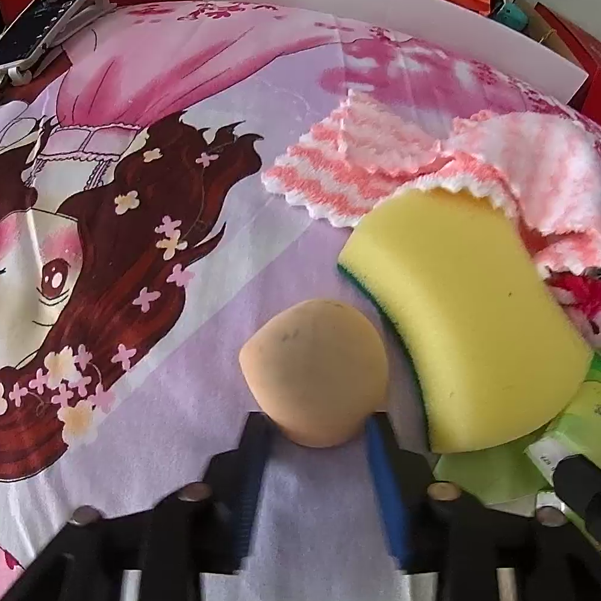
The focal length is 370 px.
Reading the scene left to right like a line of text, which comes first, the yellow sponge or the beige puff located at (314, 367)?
the beige puff
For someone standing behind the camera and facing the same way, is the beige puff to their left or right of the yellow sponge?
left
